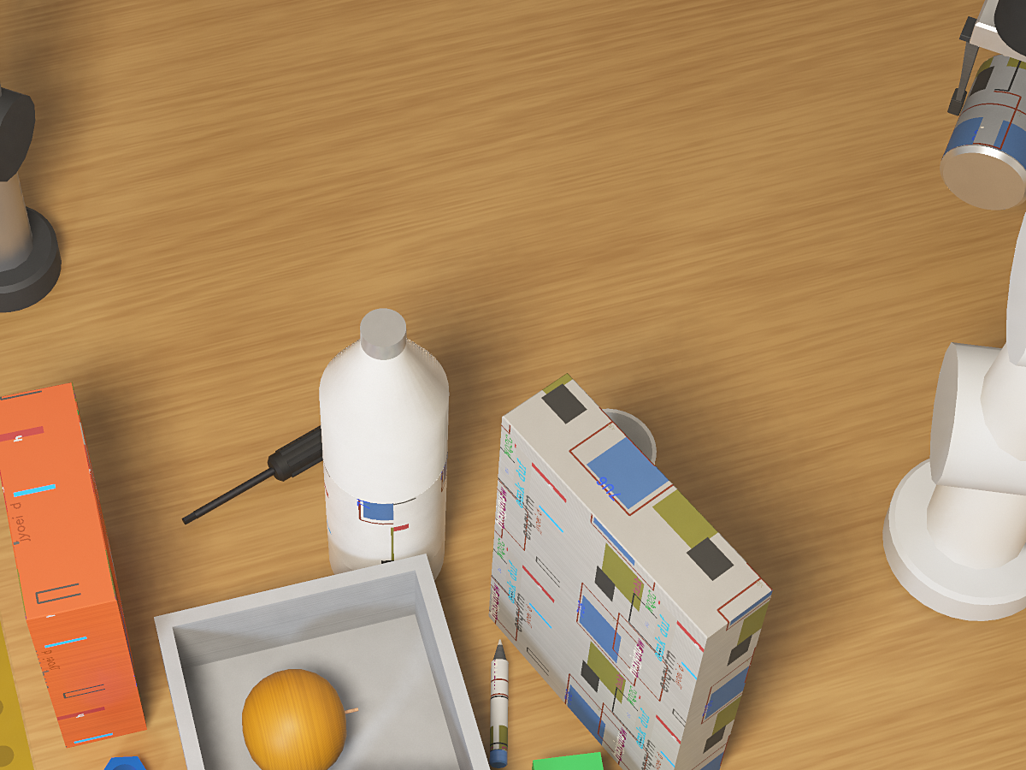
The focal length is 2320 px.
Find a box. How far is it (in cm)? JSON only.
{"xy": [67, 566], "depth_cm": 151.5}
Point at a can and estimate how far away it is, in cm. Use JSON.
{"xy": [990, 139], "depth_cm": 180.7}
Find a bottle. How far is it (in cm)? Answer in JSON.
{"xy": [384, 448], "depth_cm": 154.8}
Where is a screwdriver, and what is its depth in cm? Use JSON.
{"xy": [279, 467], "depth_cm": 177.7}
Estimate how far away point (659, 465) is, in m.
1.82
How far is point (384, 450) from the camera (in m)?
1.55
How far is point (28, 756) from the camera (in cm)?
254.5
